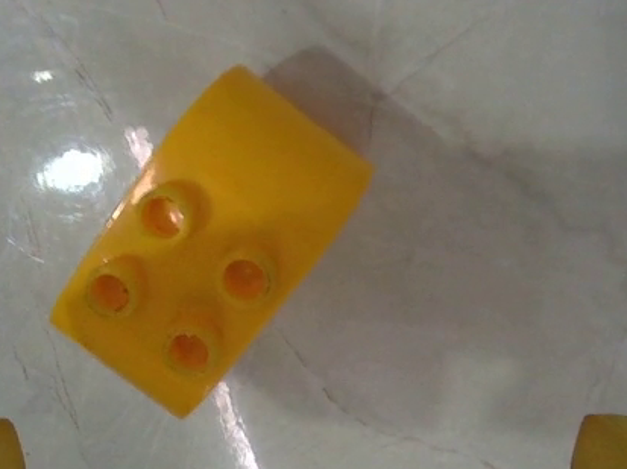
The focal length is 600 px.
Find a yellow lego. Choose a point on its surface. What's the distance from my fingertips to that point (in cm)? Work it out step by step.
Where the fingertips would meet: at (295, 449), depth ≈ 9.3 cm
Yellow lego: at (246, 192), depth ≈ 9.4 cm
Ahead = object depth - fingertip depth = 9.4 - 9.3 = 0.1 cm
Right of the fingertips ≈ -0.8 cm
Down from the fingertips ≈ -4.0 cm
Straight-line distance = sqrt(ahead^2 + right^2 + down^2) = sqrt(0.1^2 + (-0.8)^2 + (-4.0)^2) = 4.1 cm
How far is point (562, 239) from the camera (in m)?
0.13
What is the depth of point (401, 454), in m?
0.14
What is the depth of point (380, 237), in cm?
13.2
